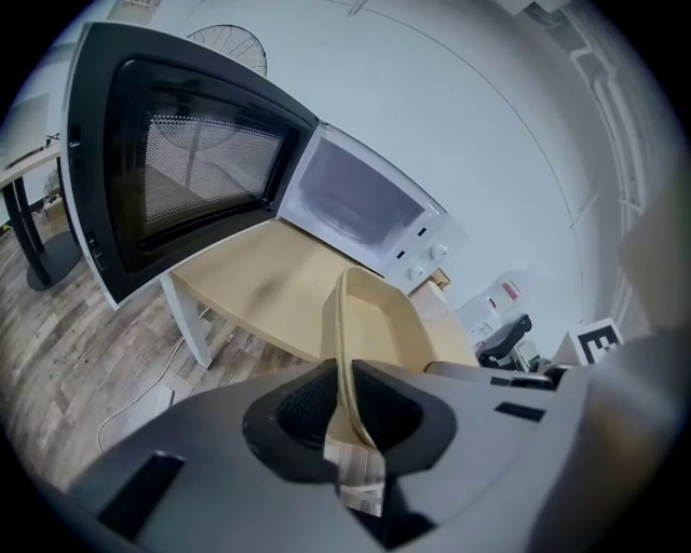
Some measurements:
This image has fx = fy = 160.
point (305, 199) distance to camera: 37 cm.
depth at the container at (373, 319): 19 cm.
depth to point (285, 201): 36 cm.
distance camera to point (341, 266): 41 cm.
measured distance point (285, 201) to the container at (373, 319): 34 cm.
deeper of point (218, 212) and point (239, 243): Point (239, 243).
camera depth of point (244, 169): 20 cm.
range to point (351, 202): 36 cm.
